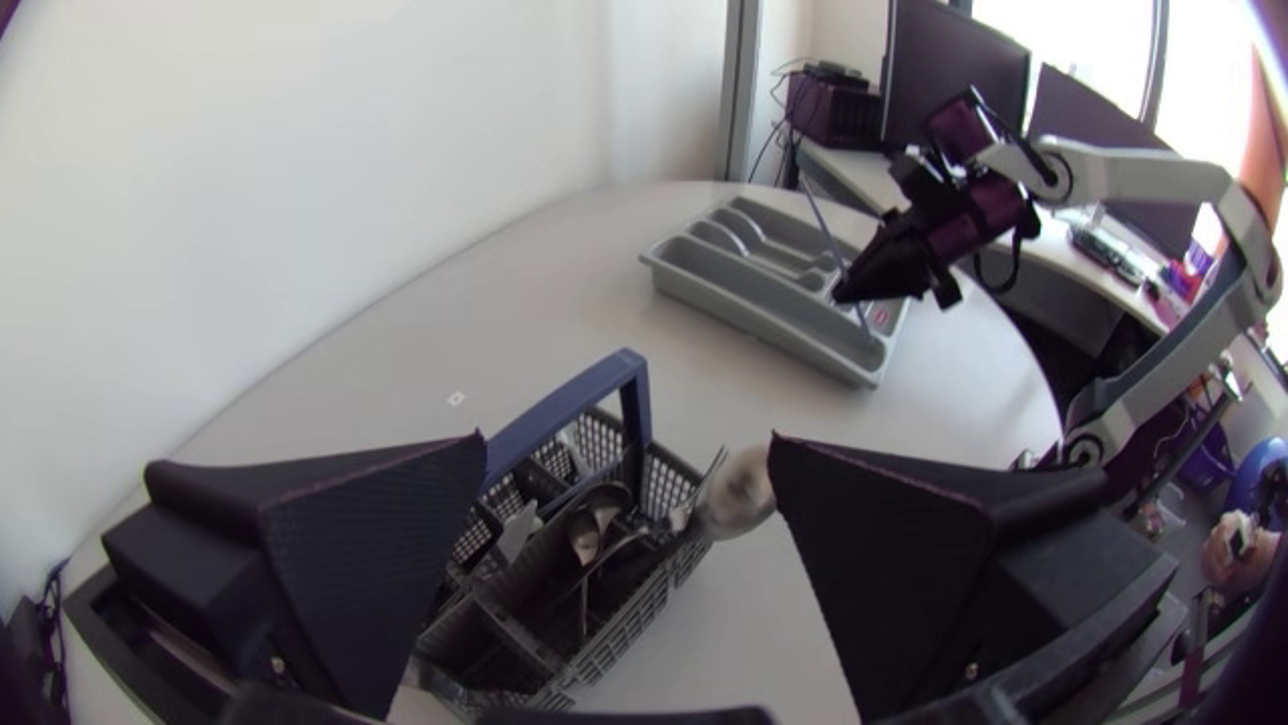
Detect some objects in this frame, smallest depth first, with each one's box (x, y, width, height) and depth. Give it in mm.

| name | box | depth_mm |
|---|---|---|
| metal utensil | [694, 445, 83, 95] | 220 |
| gray dishwasher cutlery basket | [407, 348, 303, 369] | 244 |
| metal utensil | [566, 508, 36, 60] | 281 |
| metal utensil | [584, 481, 48, 55] | 289 |
| gray plastic cutlery tray | [640, 195, 268, 192] | 600 |
| black computer monitor | [881, 0, 149, 149] | 854 |

